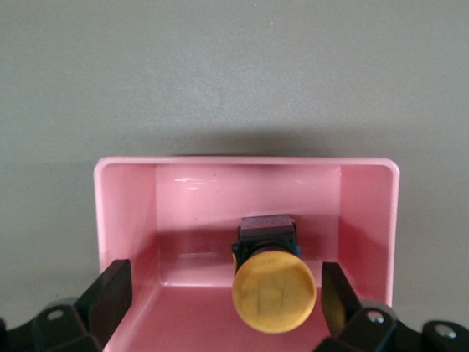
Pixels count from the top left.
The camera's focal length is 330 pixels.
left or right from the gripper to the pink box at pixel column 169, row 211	left
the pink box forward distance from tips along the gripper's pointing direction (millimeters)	66
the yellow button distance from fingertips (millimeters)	28
